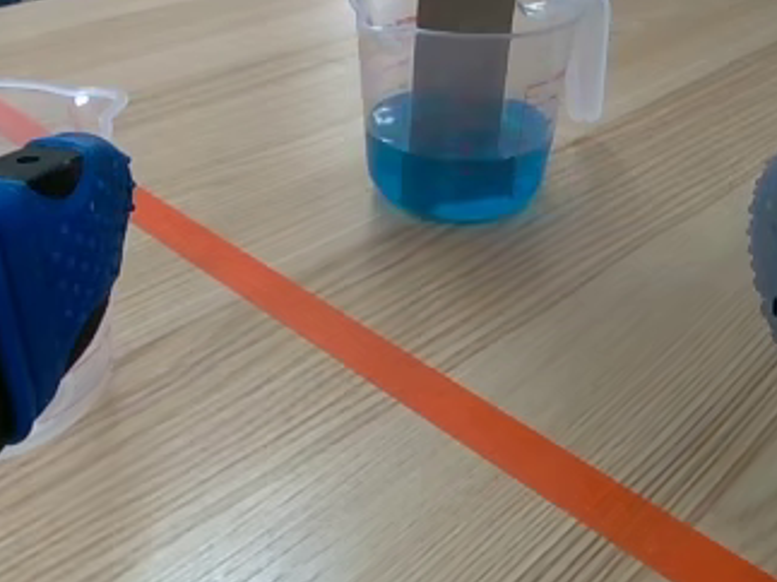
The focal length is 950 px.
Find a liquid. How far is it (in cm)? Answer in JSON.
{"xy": [475, 162], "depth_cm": 37.1}
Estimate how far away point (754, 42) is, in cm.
61.3
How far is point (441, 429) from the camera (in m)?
0.283
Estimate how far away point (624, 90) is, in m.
0.535
